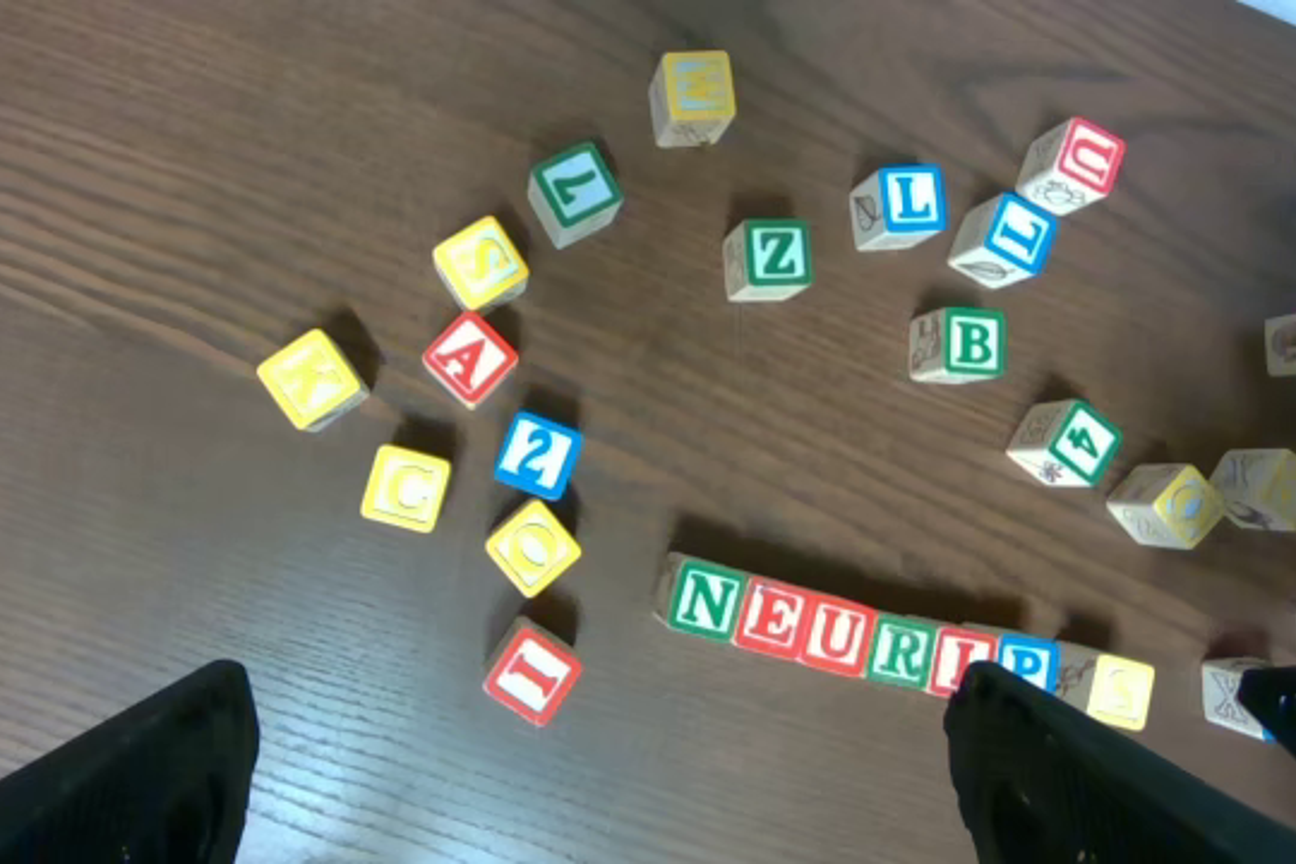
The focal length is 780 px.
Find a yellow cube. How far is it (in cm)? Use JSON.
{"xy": [534, 550], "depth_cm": 32.0}
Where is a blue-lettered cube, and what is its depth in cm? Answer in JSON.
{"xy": [896, 200], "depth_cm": 35.0}
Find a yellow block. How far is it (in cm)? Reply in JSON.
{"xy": [481, 265], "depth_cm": 32.2}
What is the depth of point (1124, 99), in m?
0.41
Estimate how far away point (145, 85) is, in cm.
33.6
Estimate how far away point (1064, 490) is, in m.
0.39
